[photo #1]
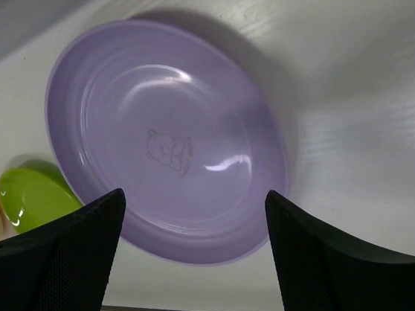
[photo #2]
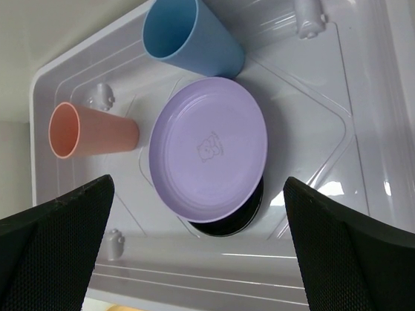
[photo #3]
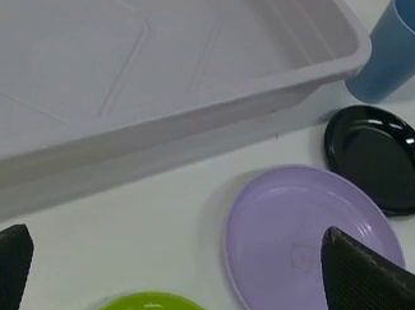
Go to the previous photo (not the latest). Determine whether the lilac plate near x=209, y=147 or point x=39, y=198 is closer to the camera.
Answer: the lilac plate near x=209, y=147
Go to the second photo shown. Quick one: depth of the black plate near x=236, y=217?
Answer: 39.3 centimetres
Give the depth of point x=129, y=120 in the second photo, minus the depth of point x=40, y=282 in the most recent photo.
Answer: 11.2 centimetres
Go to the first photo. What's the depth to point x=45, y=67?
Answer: 24.4 centimetres
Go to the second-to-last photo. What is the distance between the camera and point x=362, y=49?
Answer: 32.2 centimetres
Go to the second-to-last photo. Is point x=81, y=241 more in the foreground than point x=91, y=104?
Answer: yes
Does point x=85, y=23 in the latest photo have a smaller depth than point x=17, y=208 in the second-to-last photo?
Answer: yes
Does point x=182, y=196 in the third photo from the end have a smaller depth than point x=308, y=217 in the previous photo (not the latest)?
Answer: no
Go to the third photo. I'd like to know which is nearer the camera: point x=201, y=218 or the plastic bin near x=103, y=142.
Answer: the plastic bin near x=103, y=142
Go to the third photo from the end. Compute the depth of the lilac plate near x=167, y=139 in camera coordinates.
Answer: 23.0 centimetres
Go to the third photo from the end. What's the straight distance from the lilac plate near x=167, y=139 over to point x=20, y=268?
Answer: 16.8 centimetres
